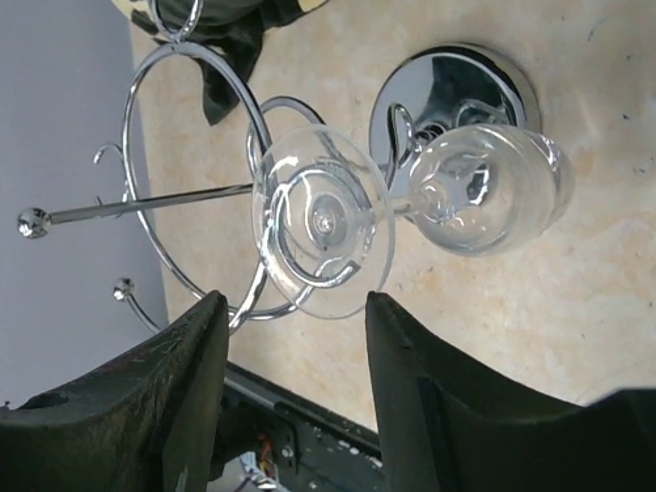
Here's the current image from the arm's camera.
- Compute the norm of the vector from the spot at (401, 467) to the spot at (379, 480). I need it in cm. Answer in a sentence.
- The spot at (401, 467) and the spot at (379, 480) are 50 cm apart.
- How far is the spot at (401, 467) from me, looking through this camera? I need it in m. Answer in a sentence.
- The depth of the spot at (401, 467) is 0.10 m.
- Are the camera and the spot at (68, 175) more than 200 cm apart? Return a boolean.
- False
